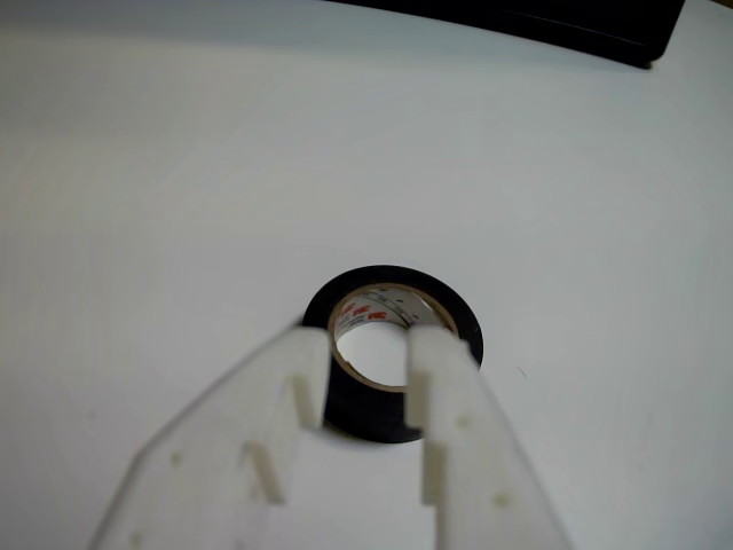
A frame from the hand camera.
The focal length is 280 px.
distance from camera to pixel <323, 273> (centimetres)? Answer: 19.5 cm
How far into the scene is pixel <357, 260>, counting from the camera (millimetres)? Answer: 200 mm
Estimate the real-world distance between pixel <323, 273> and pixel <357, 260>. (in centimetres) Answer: 2.6 cm
